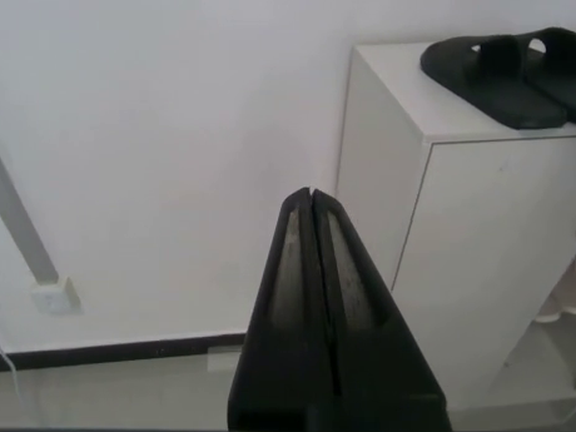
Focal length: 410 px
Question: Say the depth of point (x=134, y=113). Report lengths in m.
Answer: about 0.681 m

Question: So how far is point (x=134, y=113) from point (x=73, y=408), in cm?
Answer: about 77.5 cm

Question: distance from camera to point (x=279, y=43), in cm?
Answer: about 65.4 cm

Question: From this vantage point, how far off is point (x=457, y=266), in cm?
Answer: about 56.9 cm

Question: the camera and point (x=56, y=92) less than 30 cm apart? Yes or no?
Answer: no

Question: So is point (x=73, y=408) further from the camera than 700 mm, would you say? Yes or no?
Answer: yes

